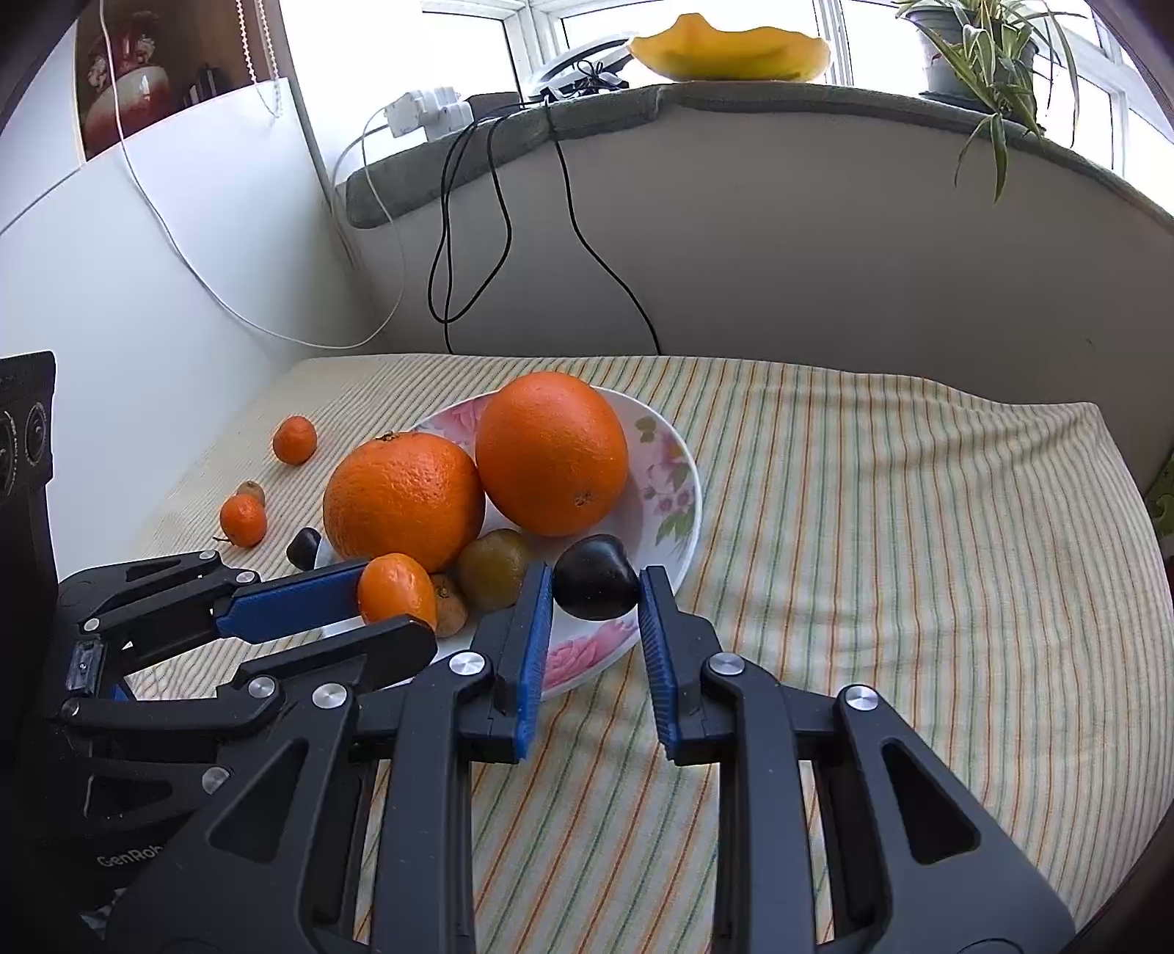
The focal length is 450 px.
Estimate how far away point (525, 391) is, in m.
0.176
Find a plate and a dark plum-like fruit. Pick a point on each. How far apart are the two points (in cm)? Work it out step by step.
Plate: pixel (676, 470), depth ~ 18.3 cm
Dark plum-like fruit: pixel (595, 578), depth ~ 11.3 cm
Offset in the image plane ~ 4.3 cm
Depth offset = 18.3 - 11.3 = 7.0 cm
Distance = sqrt(offset in the image plane**2 + depth offset**2) = sqrt(4.3**2 + 7.0**2) = 8.2 cm
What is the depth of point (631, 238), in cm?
38.1
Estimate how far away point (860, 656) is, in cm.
13.3
